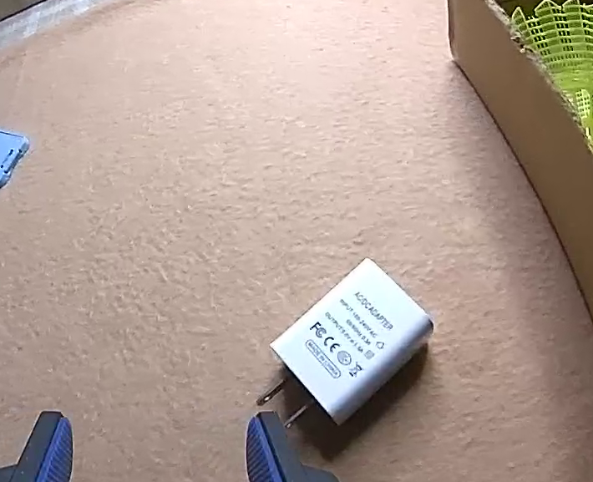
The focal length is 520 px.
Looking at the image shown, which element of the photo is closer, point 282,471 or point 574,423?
point 282,471

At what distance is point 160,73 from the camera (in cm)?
27.8

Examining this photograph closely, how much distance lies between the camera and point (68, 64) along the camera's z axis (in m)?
0.30

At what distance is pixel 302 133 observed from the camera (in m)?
0.24

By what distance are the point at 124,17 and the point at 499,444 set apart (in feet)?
1.06

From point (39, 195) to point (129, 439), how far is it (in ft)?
0.49

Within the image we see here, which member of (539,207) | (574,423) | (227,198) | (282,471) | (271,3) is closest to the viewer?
(282,471)

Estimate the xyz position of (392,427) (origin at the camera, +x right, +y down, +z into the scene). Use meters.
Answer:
(0.037, 0.064, 0.174)

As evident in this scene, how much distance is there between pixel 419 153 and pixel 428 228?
36mm

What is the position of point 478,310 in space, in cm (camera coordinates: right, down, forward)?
(7.1, 2.4, 18.7)

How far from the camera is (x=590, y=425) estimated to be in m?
0.16

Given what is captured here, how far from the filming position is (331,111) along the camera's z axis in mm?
240

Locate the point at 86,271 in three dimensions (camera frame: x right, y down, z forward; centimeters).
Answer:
(-9.9, 1.4, 22.9)

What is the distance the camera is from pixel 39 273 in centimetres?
23.4

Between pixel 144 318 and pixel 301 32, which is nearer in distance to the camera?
pixel 144 318

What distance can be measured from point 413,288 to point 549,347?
0.194 ft

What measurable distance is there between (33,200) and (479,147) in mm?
230

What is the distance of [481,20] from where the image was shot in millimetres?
182

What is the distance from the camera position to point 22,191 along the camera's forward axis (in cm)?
26.2

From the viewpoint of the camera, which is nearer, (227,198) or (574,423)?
(574,423)

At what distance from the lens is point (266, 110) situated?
0.814 ft

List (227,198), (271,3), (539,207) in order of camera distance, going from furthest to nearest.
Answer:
(271,3) → (227,198) → (539,207)

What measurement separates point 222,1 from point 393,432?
260 millimetres
